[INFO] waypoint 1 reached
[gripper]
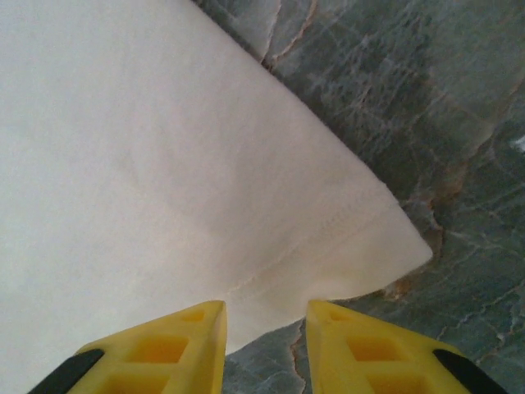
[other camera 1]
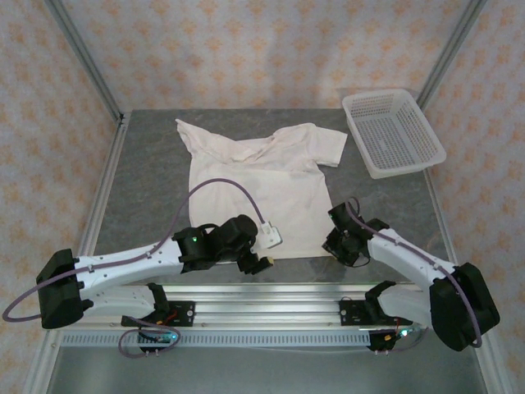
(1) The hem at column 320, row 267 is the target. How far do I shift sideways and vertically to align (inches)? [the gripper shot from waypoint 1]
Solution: 0.6 inches to the right; 0.4 inches up.
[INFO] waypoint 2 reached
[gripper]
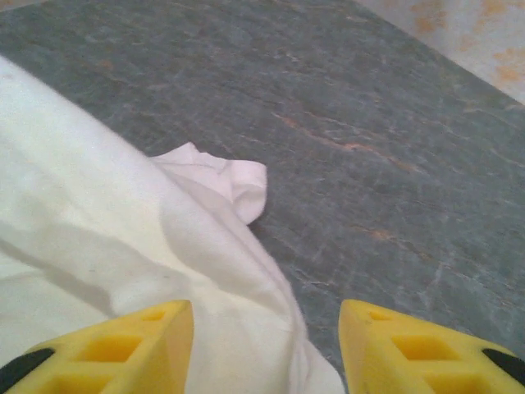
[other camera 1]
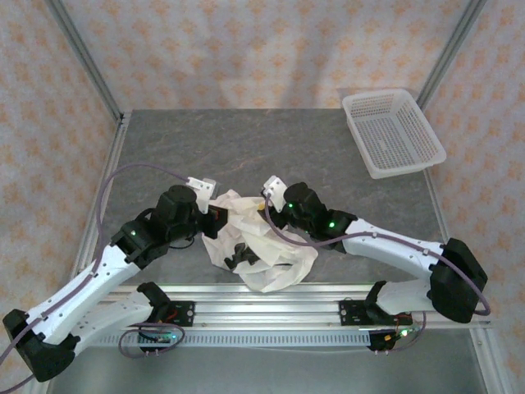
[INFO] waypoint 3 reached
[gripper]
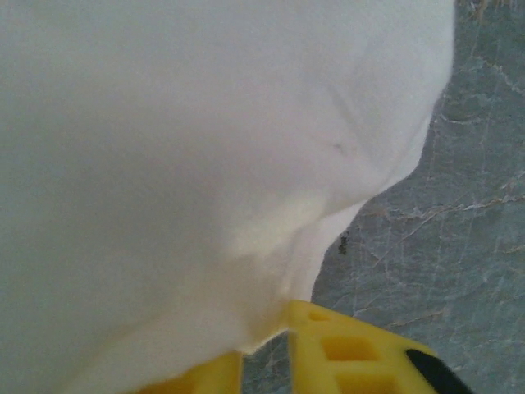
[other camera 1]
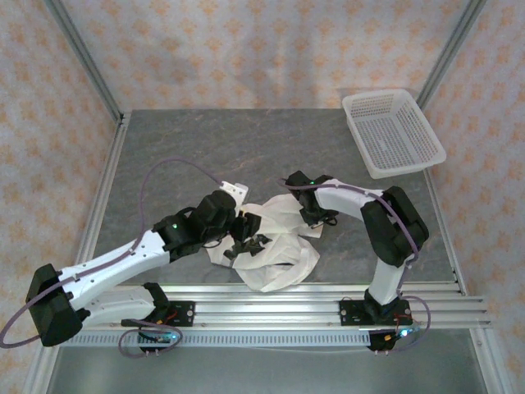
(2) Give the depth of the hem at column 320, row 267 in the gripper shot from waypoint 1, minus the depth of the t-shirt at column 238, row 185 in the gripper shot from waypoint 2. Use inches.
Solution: -6.6 inches.
